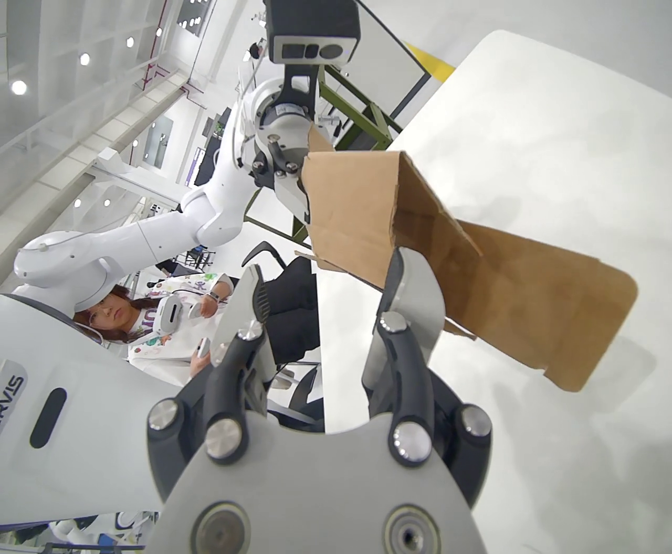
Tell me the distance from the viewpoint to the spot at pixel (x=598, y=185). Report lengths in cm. 22.4
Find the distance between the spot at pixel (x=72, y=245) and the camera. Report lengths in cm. 40.2
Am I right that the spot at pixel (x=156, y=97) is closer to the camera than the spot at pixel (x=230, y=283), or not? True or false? false
